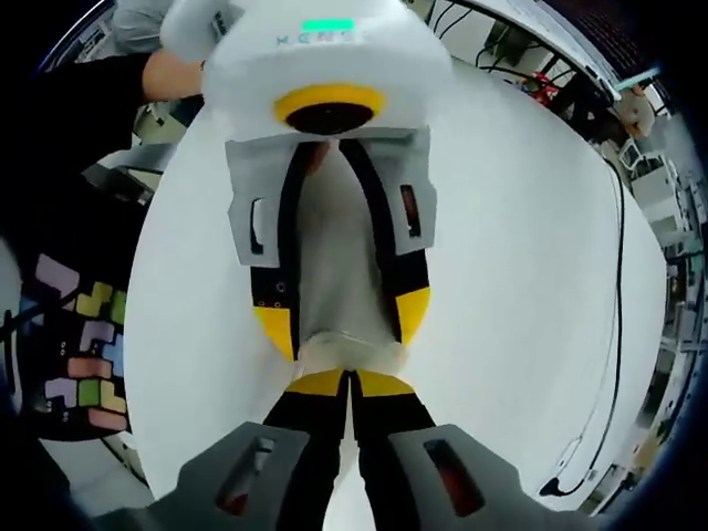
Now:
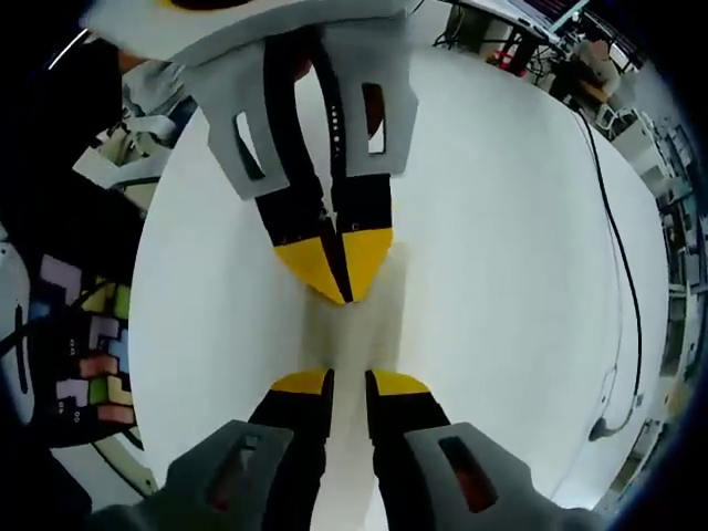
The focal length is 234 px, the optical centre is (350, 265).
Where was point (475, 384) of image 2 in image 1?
hidden
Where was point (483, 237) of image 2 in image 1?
[485, 327]
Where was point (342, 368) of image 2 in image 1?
hidden
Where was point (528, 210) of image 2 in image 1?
[539, 297]
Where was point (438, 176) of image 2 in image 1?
[457, 254]
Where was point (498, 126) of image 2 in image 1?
[534, 189]
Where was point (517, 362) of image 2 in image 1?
[483, 437]
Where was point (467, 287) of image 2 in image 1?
[454, 375]
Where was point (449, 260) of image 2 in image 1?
[444, 349]
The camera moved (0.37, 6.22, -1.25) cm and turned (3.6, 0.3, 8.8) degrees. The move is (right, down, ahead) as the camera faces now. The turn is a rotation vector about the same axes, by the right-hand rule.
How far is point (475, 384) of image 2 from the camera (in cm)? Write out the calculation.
Same point in image 1: hidden, so can't triangulate
Depth: about 14.2 cm
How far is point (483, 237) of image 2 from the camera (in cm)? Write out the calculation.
Same point in image 1: (485, 327)
Lens distortion: too large to triangulate
Depth: about 16.1 cm
